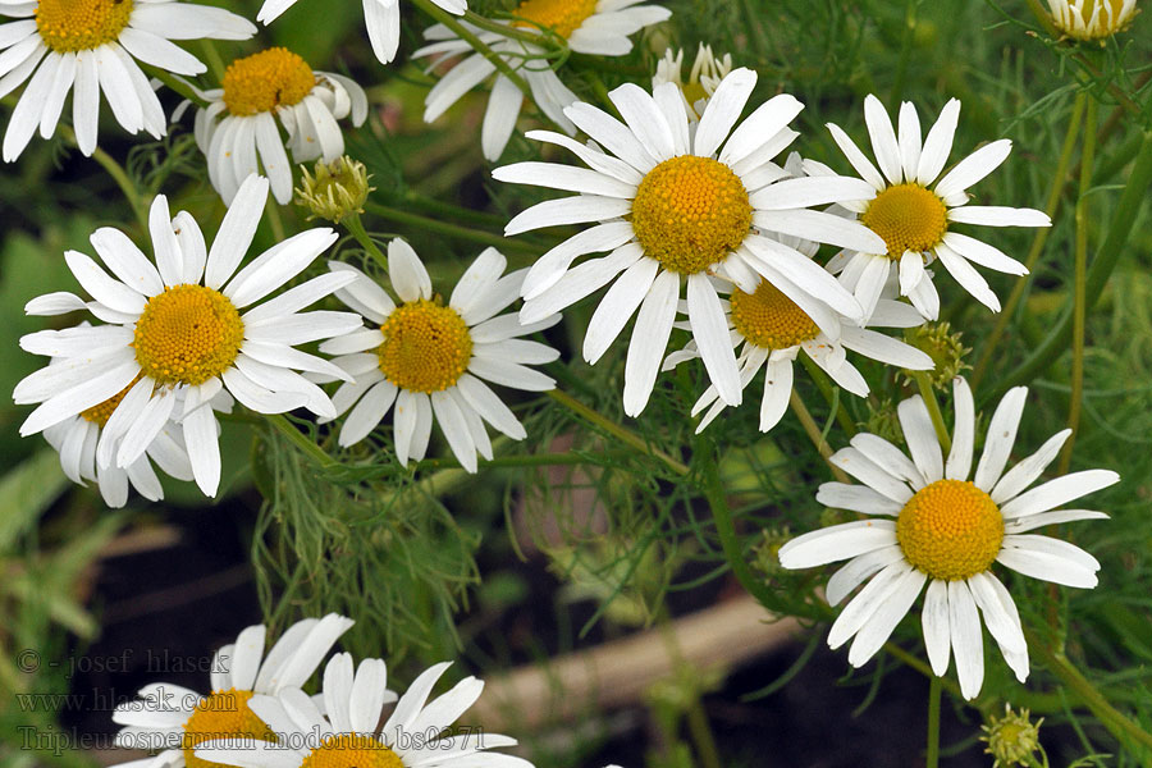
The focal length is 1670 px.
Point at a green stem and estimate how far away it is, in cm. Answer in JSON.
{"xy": [1080, 288], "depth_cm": 21.1}
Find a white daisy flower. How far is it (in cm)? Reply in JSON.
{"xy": [681, 223], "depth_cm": 18.5}
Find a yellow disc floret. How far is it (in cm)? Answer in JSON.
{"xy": [690, 213], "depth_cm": 18.5}
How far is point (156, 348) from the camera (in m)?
0.194
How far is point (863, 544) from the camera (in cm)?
19.8
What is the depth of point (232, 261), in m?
0.200
